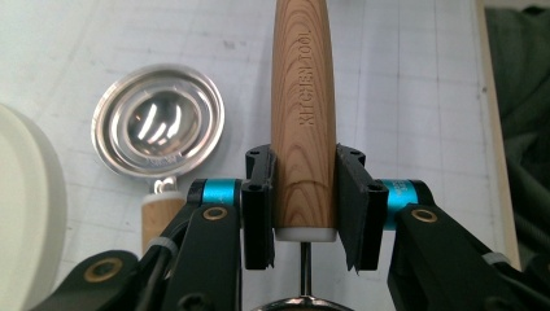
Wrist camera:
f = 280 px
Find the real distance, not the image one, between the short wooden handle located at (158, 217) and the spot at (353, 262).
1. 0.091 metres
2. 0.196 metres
1
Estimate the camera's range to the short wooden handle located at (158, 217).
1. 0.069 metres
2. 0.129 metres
2
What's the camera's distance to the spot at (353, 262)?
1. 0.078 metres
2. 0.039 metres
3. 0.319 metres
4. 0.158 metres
1
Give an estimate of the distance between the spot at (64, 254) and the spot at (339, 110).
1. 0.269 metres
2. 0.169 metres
2
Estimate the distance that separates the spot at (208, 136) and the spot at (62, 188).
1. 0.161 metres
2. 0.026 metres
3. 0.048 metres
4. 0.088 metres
4
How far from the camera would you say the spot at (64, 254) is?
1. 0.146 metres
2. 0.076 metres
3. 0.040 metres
1
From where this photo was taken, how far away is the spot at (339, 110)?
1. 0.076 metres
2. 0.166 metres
2
